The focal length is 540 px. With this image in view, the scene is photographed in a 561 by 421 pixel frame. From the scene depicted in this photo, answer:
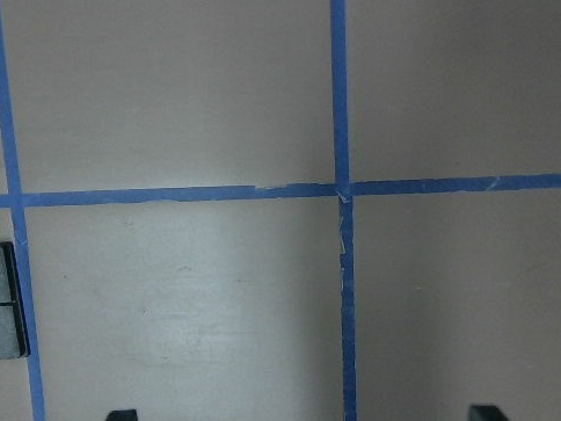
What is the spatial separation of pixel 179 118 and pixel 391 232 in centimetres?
17.2

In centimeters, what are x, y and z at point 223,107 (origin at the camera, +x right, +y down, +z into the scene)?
(-4.1, -7.3, 38.1)

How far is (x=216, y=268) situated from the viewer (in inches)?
15.53

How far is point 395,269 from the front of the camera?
393mm

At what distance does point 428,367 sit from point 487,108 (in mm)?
191

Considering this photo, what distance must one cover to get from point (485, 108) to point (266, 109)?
0.496 feet

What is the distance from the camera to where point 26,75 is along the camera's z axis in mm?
380

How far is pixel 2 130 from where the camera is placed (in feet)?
1.262

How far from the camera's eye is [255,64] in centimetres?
37.7

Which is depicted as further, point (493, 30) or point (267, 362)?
point (267, 362)

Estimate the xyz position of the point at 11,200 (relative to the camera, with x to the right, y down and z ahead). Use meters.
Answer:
(-0.199, -0.008, 0.390)

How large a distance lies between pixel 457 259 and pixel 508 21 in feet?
0.543

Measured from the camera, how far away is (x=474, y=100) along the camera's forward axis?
37.9 centimetres

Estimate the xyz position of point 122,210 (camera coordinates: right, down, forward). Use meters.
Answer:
(-0.116, 0.000, 0.390)

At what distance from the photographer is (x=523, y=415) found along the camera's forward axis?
40.5 centimetres

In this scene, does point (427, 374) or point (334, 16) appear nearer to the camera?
point (334, 16)

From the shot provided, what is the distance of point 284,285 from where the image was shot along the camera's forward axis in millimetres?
395

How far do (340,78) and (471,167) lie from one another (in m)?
0.111

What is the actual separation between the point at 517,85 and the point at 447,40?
57 mm

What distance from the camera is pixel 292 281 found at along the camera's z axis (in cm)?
39.5

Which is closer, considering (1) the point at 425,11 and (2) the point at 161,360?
(1) the point at 425,11
